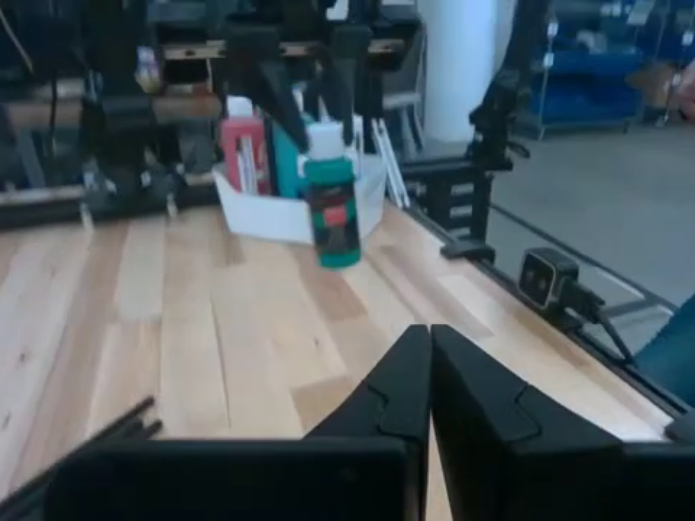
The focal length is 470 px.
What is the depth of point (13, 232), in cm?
60.8
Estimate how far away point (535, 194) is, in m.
3.503
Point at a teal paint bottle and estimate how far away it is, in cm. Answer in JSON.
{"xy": [327, 167], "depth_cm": 32.6}
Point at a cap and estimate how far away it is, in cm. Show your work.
Position in the image: (325, 132)
Opposite edges: (326, 122), (326, 158)
Size in the image = 158 - 122 = 36 px
Physical size: about 2.4 cm
Depth = focal length * physical size / size in the image = 470 * 2.4 / 36 = 31.3 cm
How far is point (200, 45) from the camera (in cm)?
30.7
